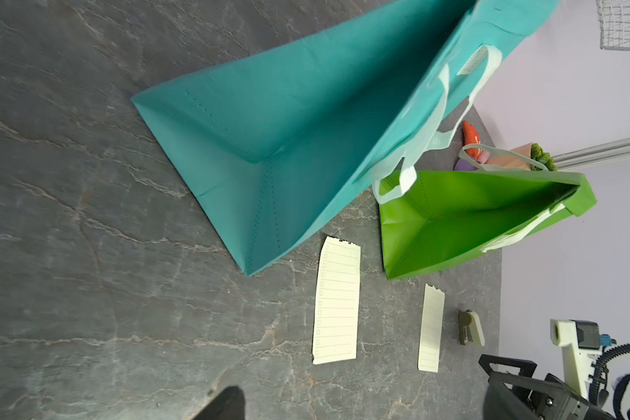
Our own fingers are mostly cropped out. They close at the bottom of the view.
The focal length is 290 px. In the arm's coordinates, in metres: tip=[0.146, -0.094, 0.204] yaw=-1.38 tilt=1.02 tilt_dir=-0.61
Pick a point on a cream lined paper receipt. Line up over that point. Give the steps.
Cream lined paper receipt: at (334, 311)
Where the gripper would land: (165, 341)
Gap right in the picture ≈ 0.174 m
Gap up in the picture ≈ 0.013 m
Picture right, in the arm's axes = (cos(yaw), sin(yaw)) = (cos(-1.38), sin(-1.38)) = (0.190, -0.982)
Picture up, in the arm's axes = (-sin(yaw), cos(yaw)) = (0.982, 0.190)
Move = gap right × picture right + gap up × picture up = 0.174 × (0.190, -0.982) + 0.013 × (0.982, 0.190) = (0.046, -0.168) m
Target = tip + move = (0.146, -0.094) + (0.046, -0.168) = (0.192, -0.262) m
Length of the move = √(0.046² + (-0.168)²) = 0.174 m
Lined up before the move (within 0.02 m)? 0.174 ≥ 0.02, so no
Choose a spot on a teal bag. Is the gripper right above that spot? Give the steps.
Teal bag: at (274, 118)
Where the gripper would land: (165, 341)
Gap right in the picture ≈ 0.027 m
Gap up in the picture ≈ 0.147 m
Picture right, in the arm's axes = (cos(yaw), sin(yaw)) = (cos(-1.38), sin(-1.38)) = (0.190, -0.982)
Picture up, in the arm's axes = (-sin(yaw), cos(yaw)) = (0.982, 0.190)
Move = gap right × picture right + gap up × picture up = 0.027 × (0.190, -0.982) + 0.147 × (0.982, 0.190) = (0.149, 0.001) m
Target = tip + move = (0.146, -0.094) + (0.149, 0.001) = (0.295, -0.093) m
Length of the move = √(0.149² + 0.001²) = 0.149 m
Lined up (within 0.02 m)? 0.149 ≥ 0.02, so no
